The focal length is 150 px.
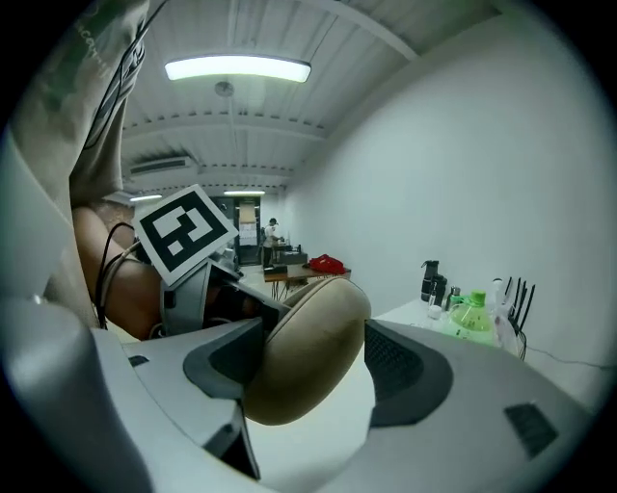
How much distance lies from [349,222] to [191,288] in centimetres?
175.5

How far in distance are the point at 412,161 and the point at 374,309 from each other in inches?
55.23

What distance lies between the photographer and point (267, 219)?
475.6 centimetres

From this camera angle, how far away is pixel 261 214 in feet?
15.532

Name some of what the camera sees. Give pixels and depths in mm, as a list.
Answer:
- shell (309, 346): 69 mm

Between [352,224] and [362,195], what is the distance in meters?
0.353

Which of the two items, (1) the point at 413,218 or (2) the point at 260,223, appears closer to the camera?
(1) the point at 413,218

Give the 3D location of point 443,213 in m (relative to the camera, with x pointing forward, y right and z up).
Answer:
(0.742, 0.864, 0.241)

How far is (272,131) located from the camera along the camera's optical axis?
177.8 cm

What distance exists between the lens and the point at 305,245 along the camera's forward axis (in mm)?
3125

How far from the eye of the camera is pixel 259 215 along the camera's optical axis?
4779 mm

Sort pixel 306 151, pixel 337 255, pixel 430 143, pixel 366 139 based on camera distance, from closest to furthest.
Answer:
pixel 430 143 → pixel 366 139 → pixel 337 255 → pixel 306 151

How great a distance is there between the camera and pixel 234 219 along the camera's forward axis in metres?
4.674

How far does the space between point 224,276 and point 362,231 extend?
1553mm

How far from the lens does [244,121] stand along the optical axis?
1.566 metres

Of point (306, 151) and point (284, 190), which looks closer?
point (306, 151)

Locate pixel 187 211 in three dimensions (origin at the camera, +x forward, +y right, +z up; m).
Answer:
(0.093, -0.098, 0.031)

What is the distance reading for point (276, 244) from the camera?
13.558 feet
